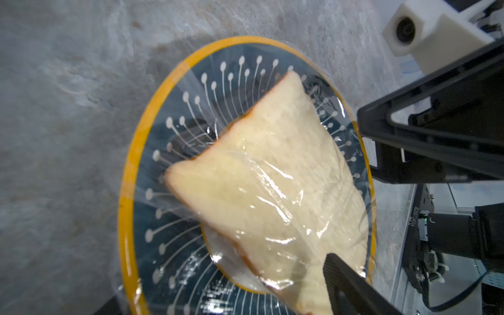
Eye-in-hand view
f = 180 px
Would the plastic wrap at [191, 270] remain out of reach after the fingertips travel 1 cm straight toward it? yep
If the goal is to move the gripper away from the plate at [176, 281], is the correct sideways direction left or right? right
